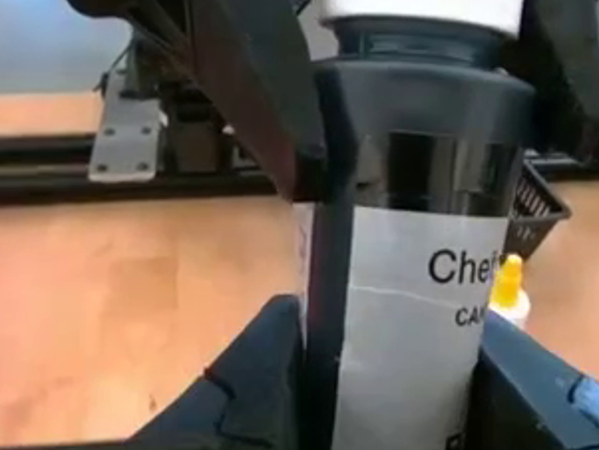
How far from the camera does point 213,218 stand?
49.1 cm

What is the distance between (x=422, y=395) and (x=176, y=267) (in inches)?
15.08

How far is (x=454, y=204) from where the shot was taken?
3.00 inches

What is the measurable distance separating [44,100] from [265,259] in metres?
0.292

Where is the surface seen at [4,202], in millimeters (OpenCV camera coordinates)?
(-222, -17, 488)

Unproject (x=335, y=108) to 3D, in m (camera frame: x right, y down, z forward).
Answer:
(0.004, -0.014, 0.078)

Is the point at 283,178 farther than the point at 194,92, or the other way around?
the point at 194,92

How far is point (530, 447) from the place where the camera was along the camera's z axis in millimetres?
65

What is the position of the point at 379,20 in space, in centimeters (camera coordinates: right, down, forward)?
(1.0, -2.5, 7.8)

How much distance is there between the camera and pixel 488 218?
7.9 cm

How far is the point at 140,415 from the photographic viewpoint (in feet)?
1.173

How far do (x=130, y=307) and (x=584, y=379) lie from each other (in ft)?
1.228

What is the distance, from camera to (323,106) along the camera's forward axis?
8.0cm

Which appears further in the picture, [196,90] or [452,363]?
[196,90]

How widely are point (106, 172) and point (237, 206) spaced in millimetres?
102

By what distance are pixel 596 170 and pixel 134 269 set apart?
0.397 meters

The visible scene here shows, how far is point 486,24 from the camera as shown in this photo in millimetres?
77

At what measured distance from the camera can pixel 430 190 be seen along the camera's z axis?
0.248 feet

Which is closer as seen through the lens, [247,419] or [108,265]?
[247,419]

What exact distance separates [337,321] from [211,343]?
328 millimetres

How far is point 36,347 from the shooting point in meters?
0.389
